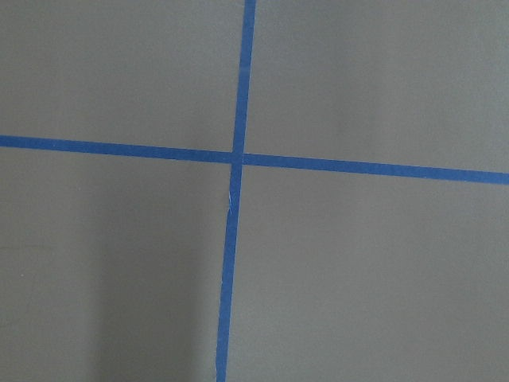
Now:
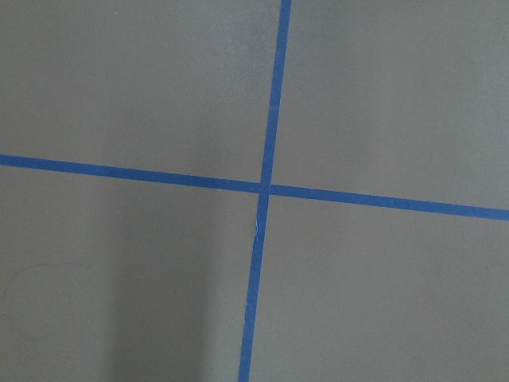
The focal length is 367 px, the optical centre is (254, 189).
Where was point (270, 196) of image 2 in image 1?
[244, 166]
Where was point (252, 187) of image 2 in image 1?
[224, 157]
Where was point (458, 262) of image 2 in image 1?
[448, 230]
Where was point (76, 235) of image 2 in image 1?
[37, 216]
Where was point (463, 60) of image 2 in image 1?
[451, 9]
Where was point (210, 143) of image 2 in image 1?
[176, 111]
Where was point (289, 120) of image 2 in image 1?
[261, 83]
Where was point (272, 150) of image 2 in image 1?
[244, 116]
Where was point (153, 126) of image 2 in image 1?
[113, 95]
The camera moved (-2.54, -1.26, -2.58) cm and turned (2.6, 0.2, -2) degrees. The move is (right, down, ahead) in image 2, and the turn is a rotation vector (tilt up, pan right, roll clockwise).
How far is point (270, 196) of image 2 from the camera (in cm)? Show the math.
In image 1: (244, 166)
Lens distortion: small
Without the rotation = (244, 166) rotated by (-2.6, -0.2, 2) degrees = (243, 182)
Shift in x = 243 - 270 = -27 px
Pixels from centre = 243 - 254 = -11 px
Depth = (focal length * move right - pixels from centre * move ahead) / shift = (367 * (-2.54) - (-11) * (-2.58)) / (-27) = (-932.18 - 28.38) / (-27) = -960.56 / (-27) = 35.6 cm
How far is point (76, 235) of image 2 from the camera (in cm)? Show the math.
In image 1: (37, 216)
Lens distortion: small
Without the rotation = (37, 216) rotated by (-2.6, -0.2, 2) degrees = (33, 225)
Shift in x = 33 - 76 = -43 px
Pixels from centre = 33 - 254 = -221 px
Depth = (focal length * move right - pixels from centre * move ahead) / shift = (367 * (-2.54) - (-221) * (-2.58)) / (-43) = (-932.18 - 570.18) / (-43) = -1502.36 / (-43) = 34.9 cm
